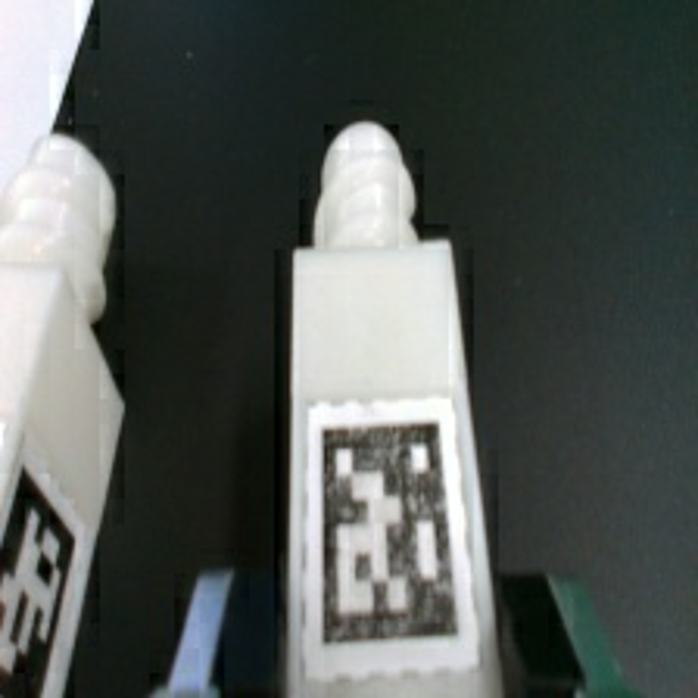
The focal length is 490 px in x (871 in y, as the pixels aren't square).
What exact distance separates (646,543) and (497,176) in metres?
0.065

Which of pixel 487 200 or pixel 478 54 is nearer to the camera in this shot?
pixel 487 200

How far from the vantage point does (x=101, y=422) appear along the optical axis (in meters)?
0.106

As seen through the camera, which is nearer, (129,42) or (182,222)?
(182,222)

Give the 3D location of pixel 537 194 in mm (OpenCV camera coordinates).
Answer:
(51, -23, 137)

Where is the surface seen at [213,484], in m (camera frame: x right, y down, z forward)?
(-0.031, 0.018, 0.110)

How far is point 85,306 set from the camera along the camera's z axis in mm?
105

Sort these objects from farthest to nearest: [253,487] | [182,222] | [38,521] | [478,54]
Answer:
[478,54], [182,222], [253,487], [38,521]

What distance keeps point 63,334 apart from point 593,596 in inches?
4.27

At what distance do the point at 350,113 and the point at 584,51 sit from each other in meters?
0.076

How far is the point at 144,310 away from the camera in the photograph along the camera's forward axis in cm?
12.6

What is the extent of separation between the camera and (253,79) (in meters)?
0.155

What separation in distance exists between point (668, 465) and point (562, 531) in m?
0.027

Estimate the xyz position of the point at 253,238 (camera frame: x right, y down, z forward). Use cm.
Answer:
(-2.7, -1.6, 13.4)

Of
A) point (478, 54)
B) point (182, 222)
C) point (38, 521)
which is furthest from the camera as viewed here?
point (478, 54)

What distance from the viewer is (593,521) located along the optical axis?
0.351ft

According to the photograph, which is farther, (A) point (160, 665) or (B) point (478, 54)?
(B) point (478, 54)

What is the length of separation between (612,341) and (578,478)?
0.025 metres

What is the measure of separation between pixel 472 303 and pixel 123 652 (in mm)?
90

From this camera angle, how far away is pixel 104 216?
113 mm

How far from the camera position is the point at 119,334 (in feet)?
0.405

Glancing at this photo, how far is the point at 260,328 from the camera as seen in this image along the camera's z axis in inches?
4.87

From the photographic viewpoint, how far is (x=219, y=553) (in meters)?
0.105
